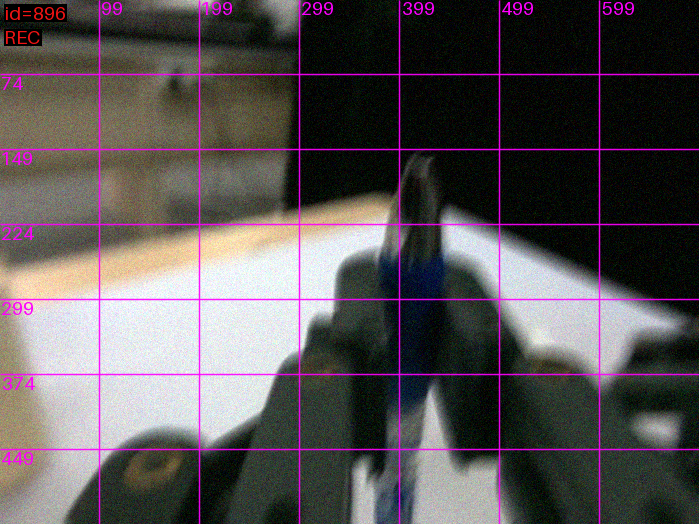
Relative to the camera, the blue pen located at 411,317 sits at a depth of 9.2 centimeters.
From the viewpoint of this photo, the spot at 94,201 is 209.6 centimeters away.
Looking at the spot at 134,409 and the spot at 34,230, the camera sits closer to the spot at 134,409.
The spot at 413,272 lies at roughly 8.8 centimeters from the camera.
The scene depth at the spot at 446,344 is 8.8 centimeters.
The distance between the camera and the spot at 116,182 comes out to 190.5 centimeters.
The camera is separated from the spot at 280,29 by 184.9 centimeters.
